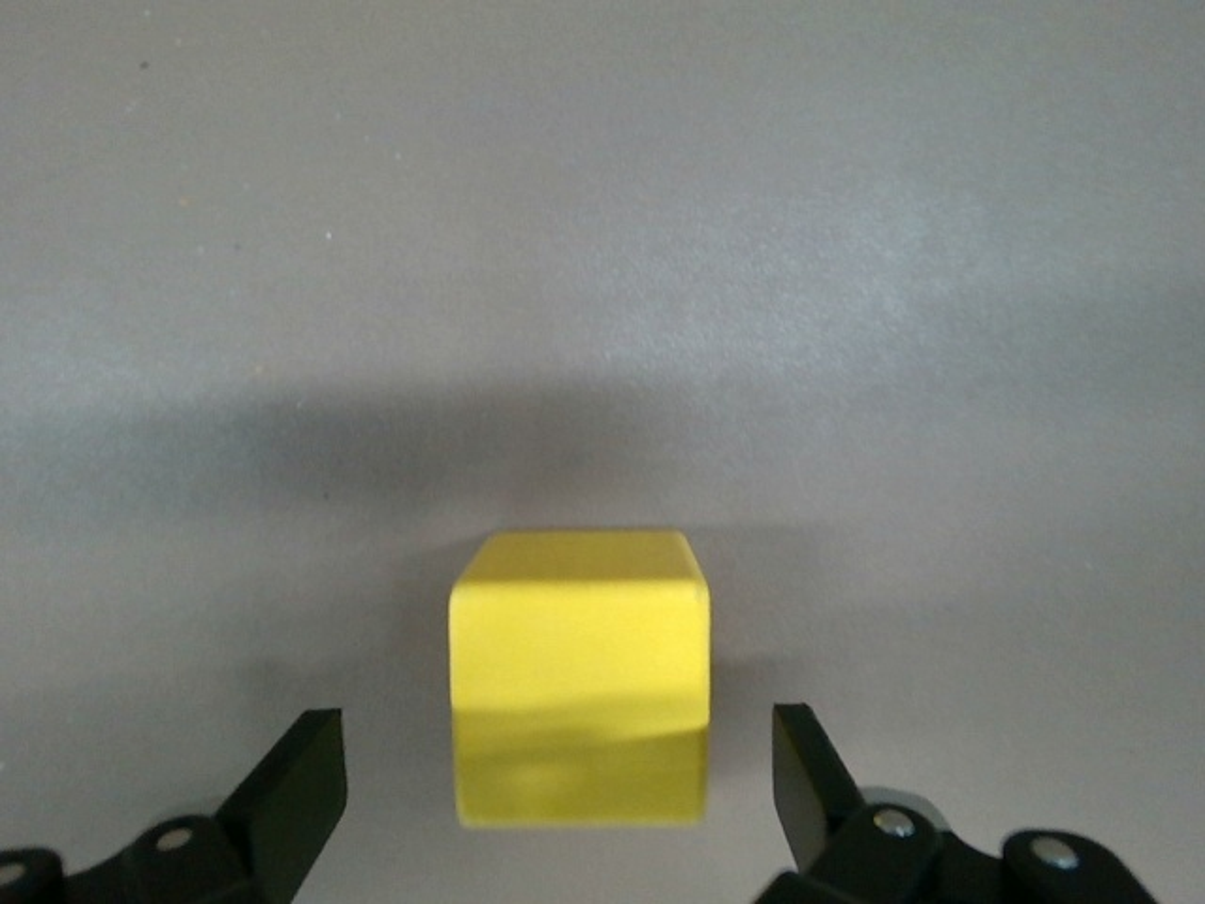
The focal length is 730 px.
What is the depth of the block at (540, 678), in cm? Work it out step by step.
True span ≈ 5.0 cm
Edges: (449, 678), (710, 678)
Span in pixels = 710 - 449 = 261 px
Depth = focal length * true span / span in pixels = 730 * 5.0 / 261 = 14.0 cm
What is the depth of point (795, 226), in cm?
18.1
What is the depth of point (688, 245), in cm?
18.1
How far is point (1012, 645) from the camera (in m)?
0.191
